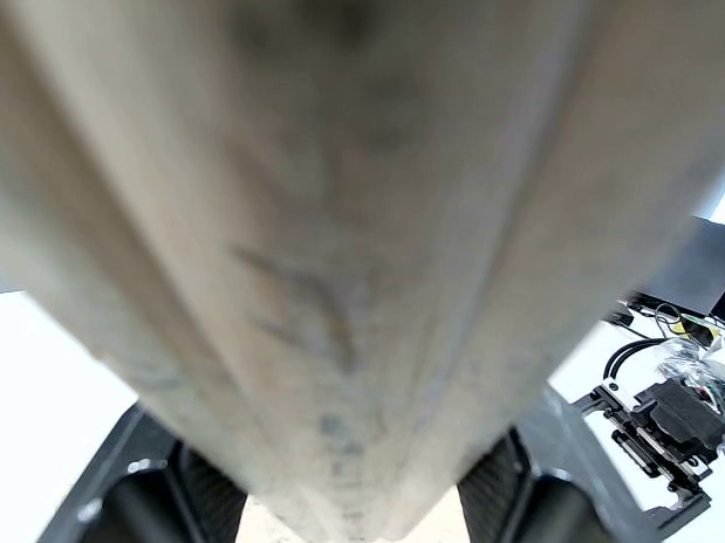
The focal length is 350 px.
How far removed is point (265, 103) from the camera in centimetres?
3.2

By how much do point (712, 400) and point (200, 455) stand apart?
0.935 feet

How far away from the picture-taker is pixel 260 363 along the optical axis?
47 mm

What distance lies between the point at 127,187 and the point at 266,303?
18 mm

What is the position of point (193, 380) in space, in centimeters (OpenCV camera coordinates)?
(-2.4, 1.5, 4.9)

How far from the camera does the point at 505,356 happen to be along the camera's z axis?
4.8 cm

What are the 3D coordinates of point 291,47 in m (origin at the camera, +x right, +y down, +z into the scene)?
(-0.006, -0.018, 0.031)

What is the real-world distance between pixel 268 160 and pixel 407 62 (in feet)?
0.05

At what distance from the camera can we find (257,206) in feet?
0.12

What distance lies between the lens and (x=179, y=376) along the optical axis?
0.05 m

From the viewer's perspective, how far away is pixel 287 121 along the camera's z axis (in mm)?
33

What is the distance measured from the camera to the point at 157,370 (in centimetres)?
4.7

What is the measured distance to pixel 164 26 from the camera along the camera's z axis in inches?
1.21

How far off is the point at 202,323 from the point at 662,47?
5.4 centimetres

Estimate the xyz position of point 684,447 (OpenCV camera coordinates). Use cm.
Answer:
(19.5, 10.7, 20.4)

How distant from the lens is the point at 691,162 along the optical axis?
36 mm

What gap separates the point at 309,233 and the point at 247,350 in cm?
1.9

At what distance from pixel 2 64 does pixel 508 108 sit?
45 millimetres
